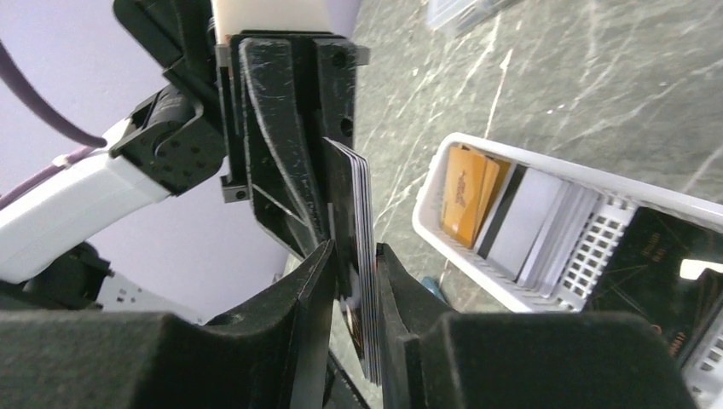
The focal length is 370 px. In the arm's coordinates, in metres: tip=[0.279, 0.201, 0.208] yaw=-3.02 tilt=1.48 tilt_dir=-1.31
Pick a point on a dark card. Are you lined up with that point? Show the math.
Dark card: at (644, 287)
Where the gripper would land if lowered straight down: (621, 312)
Gap right in the image ≈ 0.024 m
Gap up in the image ≈ 0.007 m
Image right, in the arm's axes = (cos(yaw), sin(yaw)) = (cos(-3.02), sin(-3.02)) = (-0.993, -0.121)
Image up, in the arm's axes = (-sin(yaw), cos(yaw)) = (0.121, -0.993)
Move = gap right × image right + gap up × image up = 0.024 × (-0.993, -0.121) + 0.007 × (0.121, -0.993) = (-0.023, -0.010) m
Goal = tip + move = (0.279, 0.201) + (-0.023, -0.010) = (0.256, 0.191) m
Distance to move = √((-0.023)² + (-0.010)²) = 0.025 m
Lined up (within 0.02 m)? 0.025 ≥ 0.02, so no
